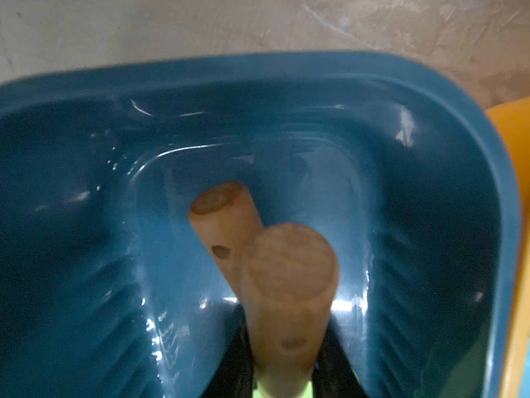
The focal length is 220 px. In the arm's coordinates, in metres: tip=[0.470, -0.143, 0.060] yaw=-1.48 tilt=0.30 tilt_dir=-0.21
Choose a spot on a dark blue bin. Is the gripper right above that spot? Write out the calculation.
Dark blue bin: pixel (104, 319)
Going straight down, the gripper lands at: (289, 319)
Gap right in the picture ~ -0.089 m
Gap up in the picture ~ -0.009 m
Picture right, in the arm's axes = (cos(yaw), sin(yaw)) = (cos(-1.48), sin(-1.48)) = (0.091, -0.996)
Picture up, in the arm's axes = (-sin(yaw), cos(yaw)) = (0.996, 0.091)
Move = gap right * picture right + gap up * picture up = -0.089 * (0.091, -0.996) + (-0.009) * (0.996, 0.091) = (-0.017, 0.088) m
Target = tip + move = (0.470, -0.143) + (-0.017, 0.088) = (0.453, -0.055) m
Distance to move = sqrt((-0.017)**2 + 0.088**2) = 0.090 m
Lined up (within 0.02 m)? 0.090 >= 0.02, so no
